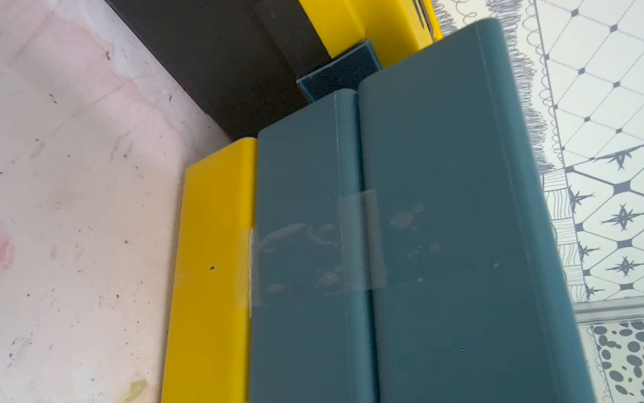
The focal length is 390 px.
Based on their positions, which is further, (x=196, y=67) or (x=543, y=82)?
(x=543, y=82)

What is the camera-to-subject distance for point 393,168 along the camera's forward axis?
0.207 m

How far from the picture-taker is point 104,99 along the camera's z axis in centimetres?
26.1

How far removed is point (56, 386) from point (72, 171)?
0.396 feet

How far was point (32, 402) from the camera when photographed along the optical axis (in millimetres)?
169

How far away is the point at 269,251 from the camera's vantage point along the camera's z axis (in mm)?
228

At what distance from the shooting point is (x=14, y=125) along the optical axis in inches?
7.94

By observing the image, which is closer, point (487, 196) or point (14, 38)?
point (487, 196)

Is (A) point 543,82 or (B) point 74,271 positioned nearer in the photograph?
(B) point 74,271

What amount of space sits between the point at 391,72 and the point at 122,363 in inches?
8.95

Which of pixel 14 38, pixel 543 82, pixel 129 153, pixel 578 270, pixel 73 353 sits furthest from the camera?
pixel 578 270

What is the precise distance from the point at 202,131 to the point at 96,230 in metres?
0.145

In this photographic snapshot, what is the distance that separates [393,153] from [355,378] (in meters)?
0.106

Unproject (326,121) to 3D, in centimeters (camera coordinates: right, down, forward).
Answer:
(0.1, -4.2, 23.6)

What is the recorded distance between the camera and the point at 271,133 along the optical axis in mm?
262

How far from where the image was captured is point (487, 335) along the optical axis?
0.517 ft

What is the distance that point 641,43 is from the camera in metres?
0.470

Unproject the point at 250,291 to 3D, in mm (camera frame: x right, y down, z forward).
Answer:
(-44, 51, 224)

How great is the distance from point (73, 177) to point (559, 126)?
55.2cm

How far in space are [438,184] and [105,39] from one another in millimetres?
253

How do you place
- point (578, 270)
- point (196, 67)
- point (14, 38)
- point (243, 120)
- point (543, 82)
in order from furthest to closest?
point (578, 270) → point (543, 82) → point (243, 120) → point (196, 67) → point (14, 38)

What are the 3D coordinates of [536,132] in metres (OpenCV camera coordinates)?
(0.265, -0.077, 0.553)

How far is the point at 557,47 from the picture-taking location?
1.558 ft
